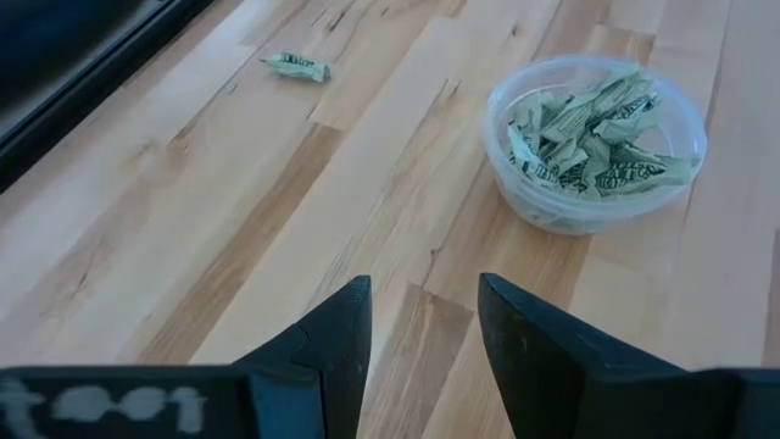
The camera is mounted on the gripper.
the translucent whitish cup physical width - 4 in.
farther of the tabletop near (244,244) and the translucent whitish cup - The tabletop.
